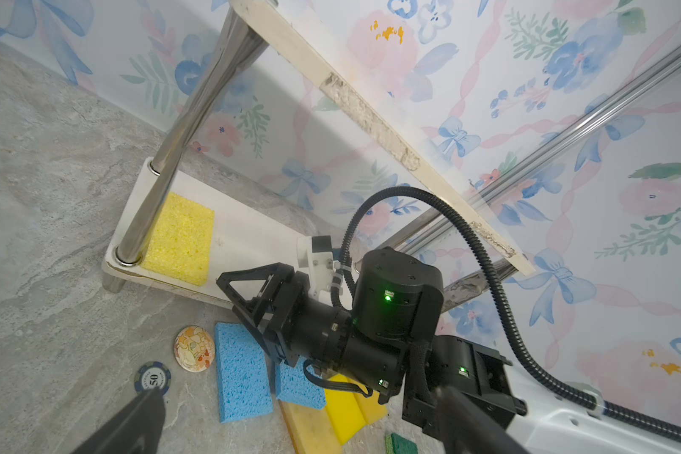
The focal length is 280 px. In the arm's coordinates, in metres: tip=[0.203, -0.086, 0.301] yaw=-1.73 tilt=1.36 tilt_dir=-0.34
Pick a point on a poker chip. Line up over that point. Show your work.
Poker chip: pixel (152, 377)
Going straight down, the gripper lands: below the image
Error right in the image ≈ 0.017 m
Error up in the image ≈ 0.112 m
Image right, in the arm's axes = (cos(yaw), sin(yaw)) = (cos(-1.73), sin(-1.73)) = (-0.159, -0.987)
Image up, in the arm's axes = (-sin(yaw), cos(yaw)) = (0.987, -0.159)
Move = error right × image right + error up × image up = 0.017 × (-0.159, -0.987) + 0.112 × (0.987, -0.159) = (0.108, -0.035) m
New position = tip + move = (0.203, -0.086) + (0.108, -0.035) = (0.311, -0.121) m
Length of the move = √(0.108² + (-0.035)²) = 0.114 m
Already lined up (within 0.02 m)? 0.114 ≥ 0.02, so no
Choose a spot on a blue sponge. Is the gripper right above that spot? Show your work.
Blue sponge: pixel (245, 398)
Going straight down, the gripper lands: below the image
Error right in the image ≈ 0.137 m
Error up in the image ≈ 0.113 m
Image right, in the arm's axes = (cos(yaw), sin(yaw)) = (cos(-1.73), sin(-1.73)) = (-0.159, -0.987)
Image up, in the arm's axes = (-sin(yaw), cos(yaw)) = (0.987, -0.159)
Move = error right × image right + error up × image up = 0.137 × (-0.159, -0.987) + 0.113 × (0.987, -0.159) = (0.090, -0.153) m
New position = tip + move = (0.203, -0.086) + (0.090, -0.153) = (0.293, -0.239) m
Length of the move = √(0.090² + (-0.153)²) = 0.178 m
Lined up (within 0.02 m)? 0.178 ≥ 0.02, so no
